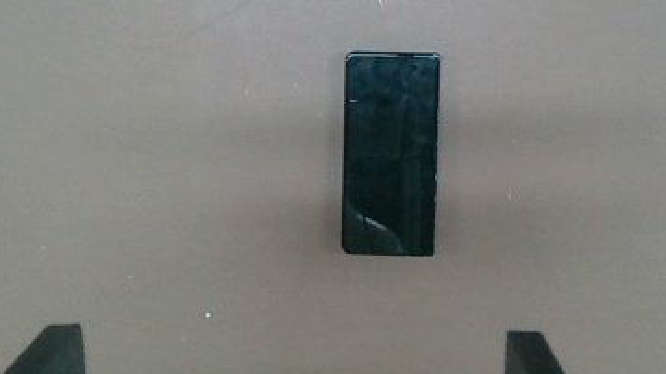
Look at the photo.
Relative to where the hand is now, is the phone located at (391,87) left or right?
=> Right.
How far in front of the end effector tip, along its axis, is the phone located at (391,87)?
=> About 380mm.
